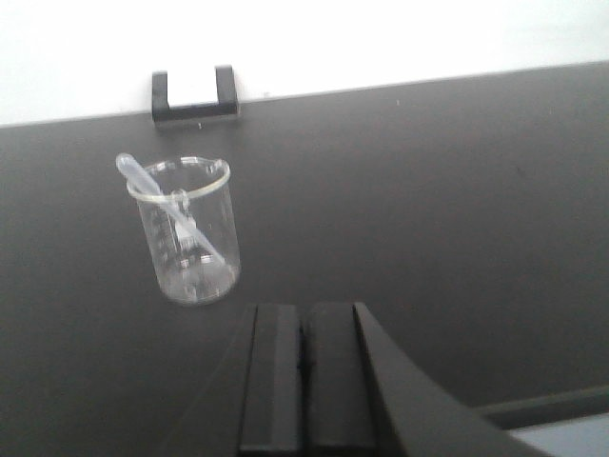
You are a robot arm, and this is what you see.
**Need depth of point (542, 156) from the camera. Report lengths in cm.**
Estimated at 56.6 cm.

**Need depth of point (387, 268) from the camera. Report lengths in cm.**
Estimated at 38.8 cm.

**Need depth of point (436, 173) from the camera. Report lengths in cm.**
Estimated at 54.5 cm.

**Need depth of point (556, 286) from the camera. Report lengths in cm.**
Estimated at 35.2 cm.

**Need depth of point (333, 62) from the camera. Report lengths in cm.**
Estimated at 90.3 cm.

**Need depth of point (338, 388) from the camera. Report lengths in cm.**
Estimated at 8.6 cm.

